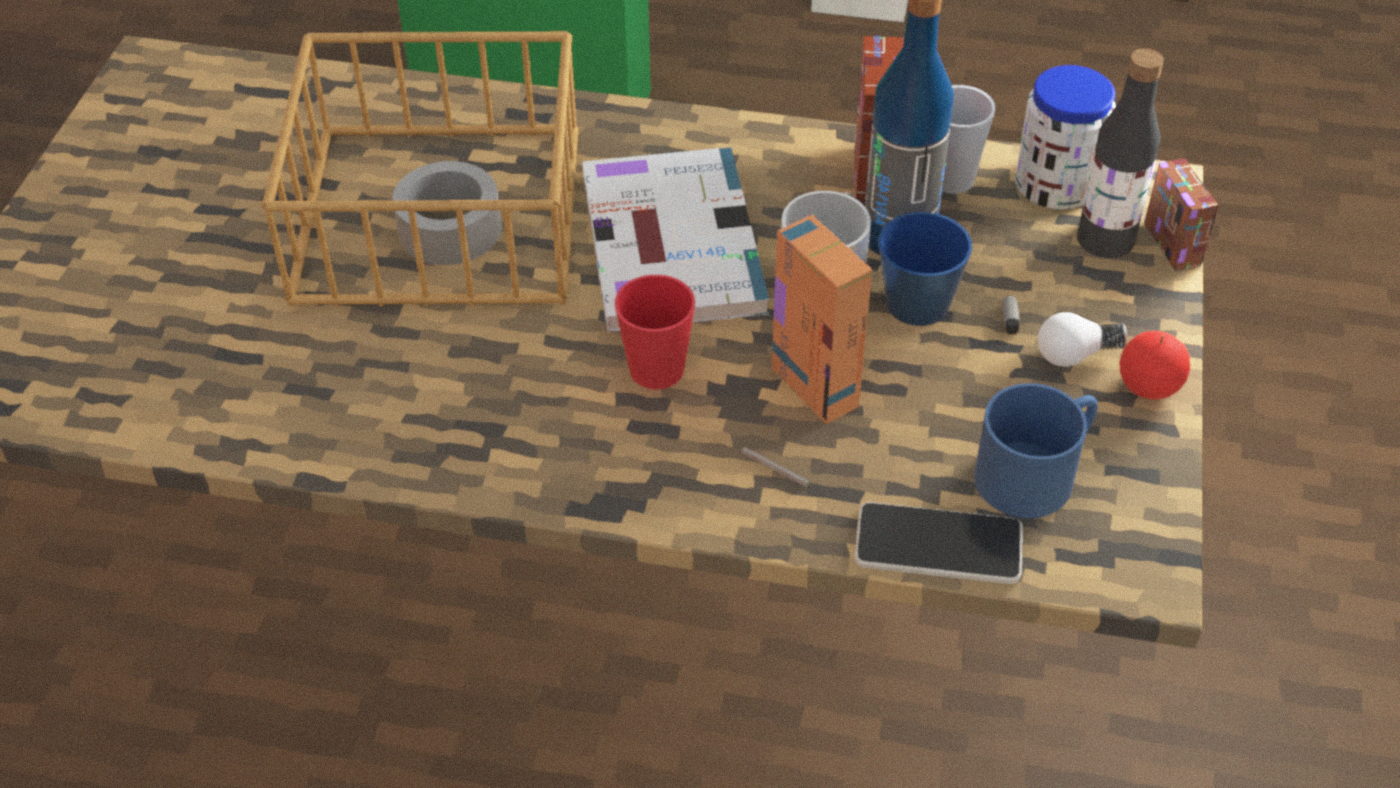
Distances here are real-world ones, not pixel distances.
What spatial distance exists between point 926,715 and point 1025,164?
850mm

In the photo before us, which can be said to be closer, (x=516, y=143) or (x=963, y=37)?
(x=516, y=143)

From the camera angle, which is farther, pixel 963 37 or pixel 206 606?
pixel 963 37

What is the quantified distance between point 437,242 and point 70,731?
39.69 inches

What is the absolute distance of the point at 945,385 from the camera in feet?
5.491

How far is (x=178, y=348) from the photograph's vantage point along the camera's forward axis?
5.608 ft

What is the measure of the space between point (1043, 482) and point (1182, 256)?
0.373m

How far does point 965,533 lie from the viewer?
5.060ft

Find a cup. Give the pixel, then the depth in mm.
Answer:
[966, 137], 1794 mm

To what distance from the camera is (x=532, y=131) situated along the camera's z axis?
6.305ft

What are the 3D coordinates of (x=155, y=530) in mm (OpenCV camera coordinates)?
(-801, 201, 2556)

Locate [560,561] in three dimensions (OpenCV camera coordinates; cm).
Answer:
(-20.2, 24.3, 251.6)

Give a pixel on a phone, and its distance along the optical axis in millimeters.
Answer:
(939, 543), 1535 millimeters

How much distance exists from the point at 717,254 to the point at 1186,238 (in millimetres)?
472

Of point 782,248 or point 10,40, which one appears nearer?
point 782,248

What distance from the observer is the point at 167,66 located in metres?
2.015

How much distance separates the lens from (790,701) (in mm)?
2357

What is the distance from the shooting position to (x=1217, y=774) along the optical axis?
89.76 inches

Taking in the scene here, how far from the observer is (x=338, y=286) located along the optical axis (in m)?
1.768
